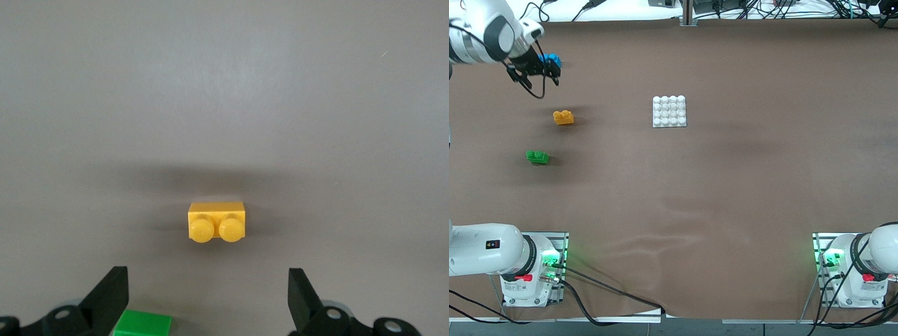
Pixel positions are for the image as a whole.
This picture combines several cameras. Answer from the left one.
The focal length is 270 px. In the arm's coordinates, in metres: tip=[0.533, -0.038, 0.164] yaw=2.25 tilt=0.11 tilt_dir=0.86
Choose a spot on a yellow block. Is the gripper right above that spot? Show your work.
Yellow block: at (216, 221)
Going straight down, the gripper lands at: (214, 194)
Error right in the image ≈ 0.002 m
Error up in the image ≈ -0.020 m
Image right, in the arm's axes = (cos(yaw), sin(yaw)) = (cos(2.25), sin(2.25)) = (-0.628, 0.778)
Image up, in the arm's axes = (-sin(yaw), cos(yaw)) = (-0.778, -0.628)
Move = error right × image right + error up × image up = 0.002 × (-0.628, 0.778) + (-0.020) × (-0.778, -0.628) = (0.014, 0.014) m
Goal = tip + move = (0.533, -0.038) + (0.014, 0.014) = (0.547, -0.024) m
Length of the move = √(0.014² + 0.014²) = 0.01980 m
Lined up (within 0.02 m)? 0.01980 < 0.02, so yes
